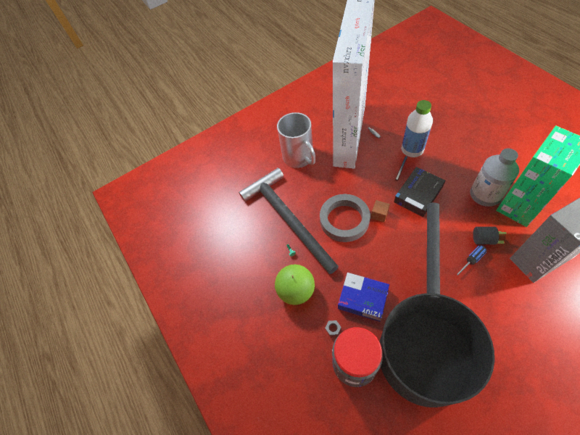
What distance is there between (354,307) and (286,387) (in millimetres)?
190

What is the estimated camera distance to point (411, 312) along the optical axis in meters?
0.721

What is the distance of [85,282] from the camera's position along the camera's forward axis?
151.8cm

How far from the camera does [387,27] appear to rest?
2143 mm

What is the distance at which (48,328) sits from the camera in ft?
4.705

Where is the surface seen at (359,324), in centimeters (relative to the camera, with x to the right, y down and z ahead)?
(13.2, 20.3, 72.9)

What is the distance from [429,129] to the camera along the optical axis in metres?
0.846

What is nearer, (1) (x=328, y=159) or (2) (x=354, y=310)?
(2) (x=354, y=310)

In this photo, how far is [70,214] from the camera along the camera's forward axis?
1.695 meters

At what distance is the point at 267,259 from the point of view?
81.6cm

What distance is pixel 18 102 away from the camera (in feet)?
6.989

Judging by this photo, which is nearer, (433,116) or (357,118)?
(357,118)

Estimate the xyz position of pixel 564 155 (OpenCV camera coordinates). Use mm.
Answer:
(474, -107, 663)

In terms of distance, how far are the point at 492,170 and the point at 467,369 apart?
0.377m

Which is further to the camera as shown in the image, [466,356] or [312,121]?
[312,121]

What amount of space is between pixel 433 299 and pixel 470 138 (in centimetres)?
46.3

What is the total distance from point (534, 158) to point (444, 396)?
0.439 metres
